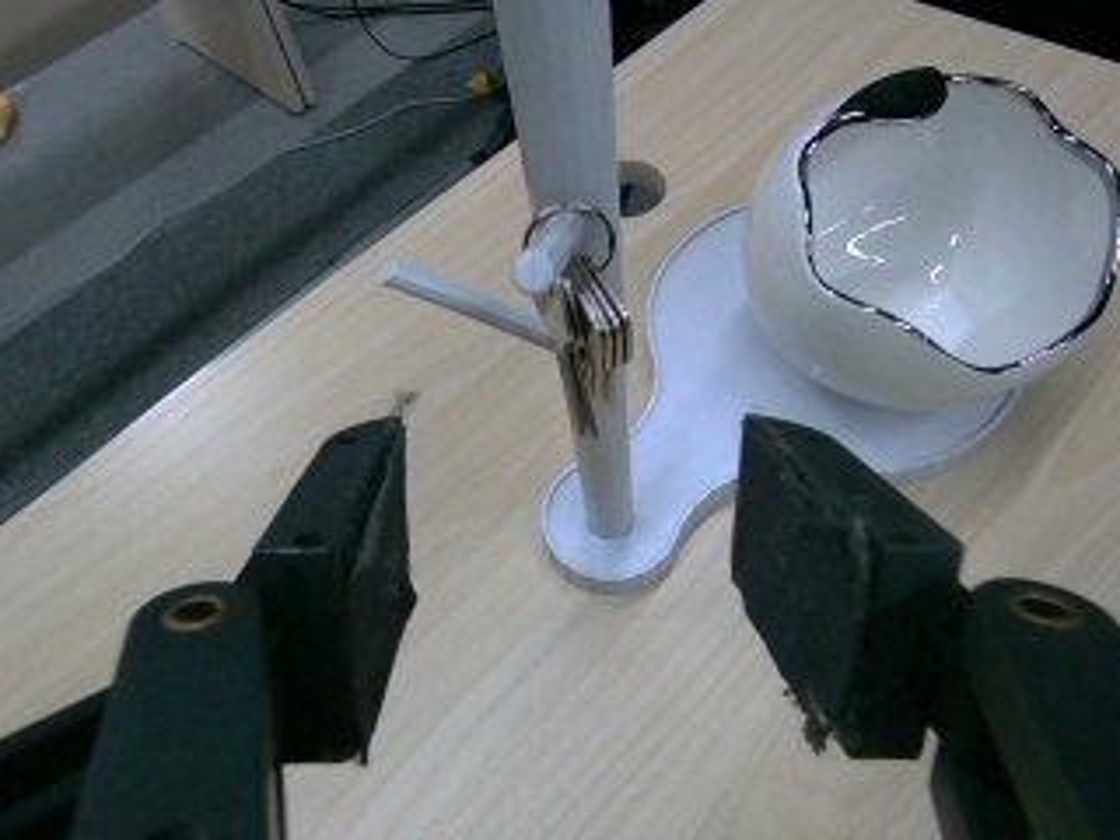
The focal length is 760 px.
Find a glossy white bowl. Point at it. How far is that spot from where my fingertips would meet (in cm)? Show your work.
Where the fingertips would meet: pixel (579, 470), depth ≈ 11.4 cm
Glossy white bowl: pixel (932, 236), depth ≈ 33.5 cm
Forward = object depth - fingertip depth = 33.5 - 11.4 = 22.1 cm
Right of the fingertips ≈ 17.6 cm
Down from the fingertips ≈ -8.9 cm
Total distance = √(forward² + right² + down²) = √(22.1² + 17.6² + (-8.9)²) = 29.6 cm
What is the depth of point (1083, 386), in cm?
33.6
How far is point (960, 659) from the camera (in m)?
0.068
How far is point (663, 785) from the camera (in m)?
0.277
